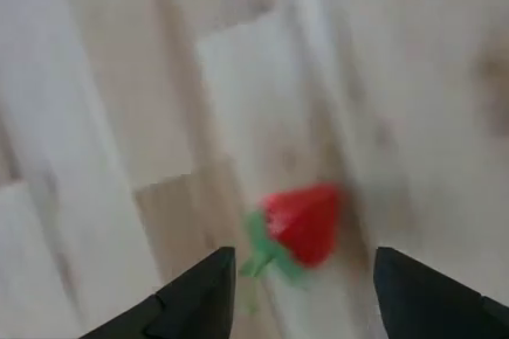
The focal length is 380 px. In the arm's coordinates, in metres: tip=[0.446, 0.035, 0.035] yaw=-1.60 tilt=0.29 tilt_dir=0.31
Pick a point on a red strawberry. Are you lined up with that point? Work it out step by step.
Red strawberry: at (301, 225)
Spot straight below the gripper: (313, 243)
Gap right in the picture: about -0.005 m
Gap up in the picture: about 0.007 m
Picture right, in the arm's axes = (cos(yaw), sin(yaw)) = (cos(-1.60), sin(-1.60)) = (-0.029, -1.000)
Picture up, in the arm's axes = (-sin(yaw), cos(yaw)) = (1.000, -0.029)
Move = gap right * picture right + gap up * picture up = -0.005 * (-0.029, -1.000) + 0.007 * (1.000, -0.029) = (0.007, 0.005) m
Target = tip + move = (0.446, 0.035) + (0.007, 0.005) = (0.453, 0.040) m
Distance to move = sqrt(0.007^2 + 0.005^2) = 0.009 m
Lined up (within 0.02 m)? 0.009 < 0.02, so yes
